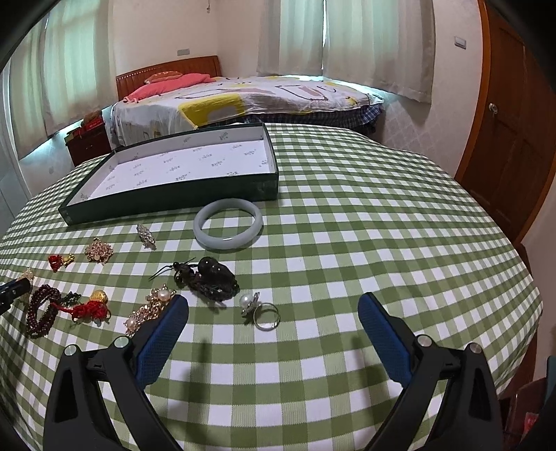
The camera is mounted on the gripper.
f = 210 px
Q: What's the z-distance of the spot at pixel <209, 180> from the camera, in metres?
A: ~0.206 meters
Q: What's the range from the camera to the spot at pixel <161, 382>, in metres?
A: ~0.102 meters
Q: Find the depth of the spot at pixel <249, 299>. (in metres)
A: ~0.138 meters
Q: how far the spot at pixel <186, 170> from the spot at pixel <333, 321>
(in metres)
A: ~0.285 meters
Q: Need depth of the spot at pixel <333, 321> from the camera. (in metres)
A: ~0.137 meters
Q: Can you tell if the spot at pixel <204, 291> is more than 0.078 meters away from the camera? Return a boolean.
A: true
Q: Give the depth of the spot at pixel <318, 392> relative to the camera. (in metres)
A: ~0.101 meters
